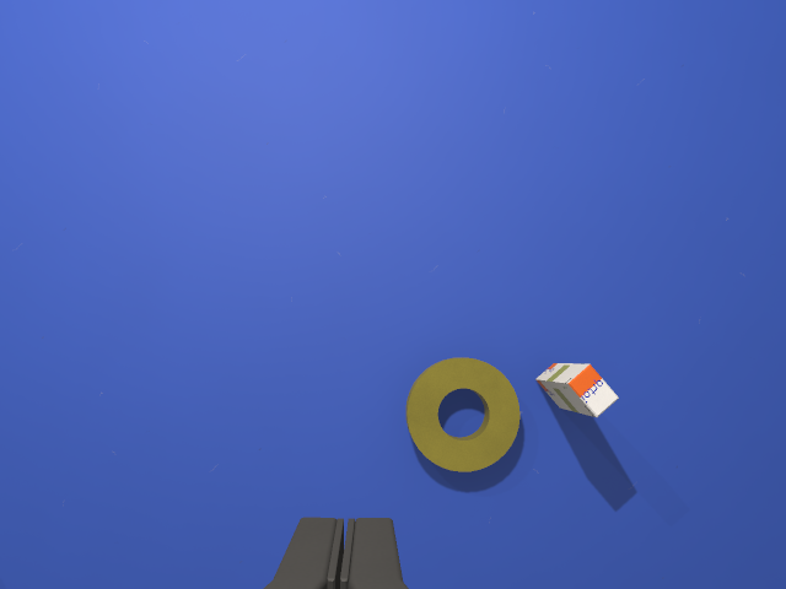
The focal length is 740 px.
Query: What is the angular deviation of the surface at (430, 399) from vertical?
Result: Around 90°
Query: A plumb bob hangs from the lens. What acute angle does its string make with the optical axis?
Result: Around 5°
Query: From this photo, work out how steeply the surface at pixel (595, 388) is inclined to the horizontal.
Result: Around 0°
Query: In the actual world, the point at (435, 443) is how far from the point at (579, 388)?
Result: Around 10.1 centimeters
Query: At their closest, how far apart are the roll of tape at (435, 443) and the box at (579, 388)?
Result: Around 1.8 centimeters
